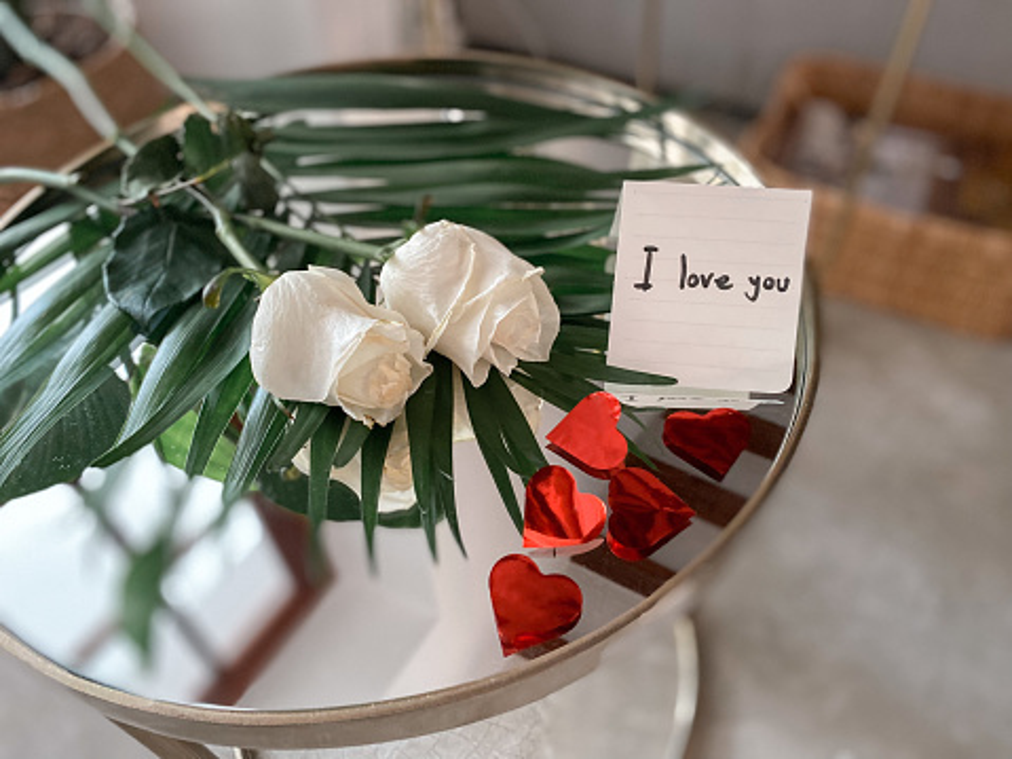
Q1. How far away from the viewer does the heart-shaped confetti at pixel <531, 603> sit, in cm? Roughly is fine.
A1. The camera is 54 centimeters from the heart-shaped confetti at pixel <531, 603>.

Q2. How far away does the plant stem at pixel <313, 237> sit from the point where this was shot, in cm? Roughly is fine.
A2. The camera is 62 centimeters from the plant stem at pixel <313, 237>.

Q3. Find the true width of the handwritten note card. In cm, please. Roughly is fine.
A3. My estimate is 7 centimeters.

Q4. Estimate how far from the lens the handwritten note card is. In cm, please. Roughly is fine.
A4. 57 centimeters.

